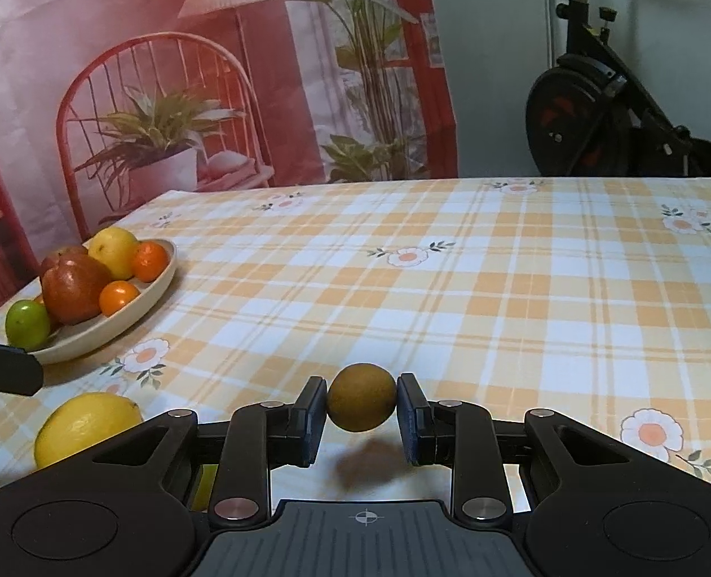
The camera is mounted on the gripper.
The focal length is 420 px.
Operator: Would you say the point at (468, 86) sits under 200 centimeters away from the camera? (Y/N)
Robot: Y
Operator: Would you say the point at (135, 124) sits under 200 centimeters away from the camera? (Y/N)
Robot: Y
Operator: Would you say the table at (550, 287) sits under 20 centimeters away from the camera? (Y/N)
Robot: N
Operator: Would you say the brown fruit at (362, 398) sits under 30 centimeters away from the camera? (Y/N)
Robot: Y
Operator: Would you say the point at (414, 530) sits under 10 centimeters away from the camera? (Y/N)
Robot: Y
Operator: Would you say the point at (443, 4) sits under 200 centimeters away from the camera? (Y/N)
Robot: Y
